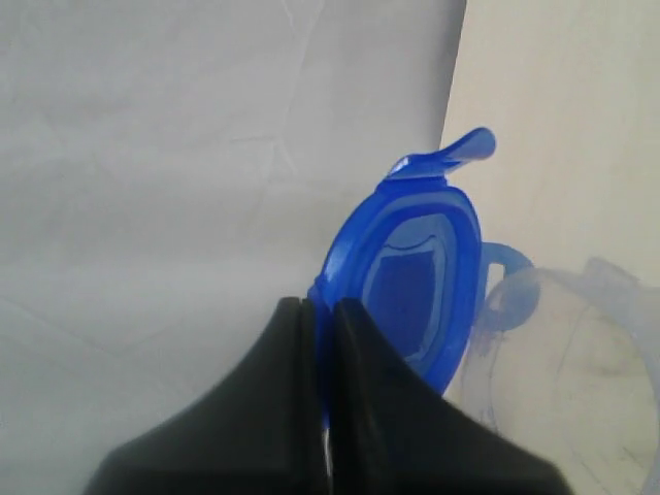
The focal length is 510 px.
farther from camera: the spot at pixel column 629, row 170 than the spot at pixel column 394, row 68? True or false?
false
Compute the depth of the spot at pixel column 628, row 104 in camera coordinates.
The spot at pixel column 628, row 104 sits 33.6 cm from the camera.
What distance is the spot at pixel column 58, row 244 from the camera at?
From the viewpoint of this photo, the spot at pixel column 58, row 244 is 48.9 cm away.
does the spot at pixel column 596, row 122 sit closer to the lens than the spot at pixel column 230, row 294 does
True or false?
true
how far away is the spot at pixel column 163, row 279 from the camera in this shot
In this image, the depth of the spot at pixel column 163, row 279 is roughly 51.6 cm.
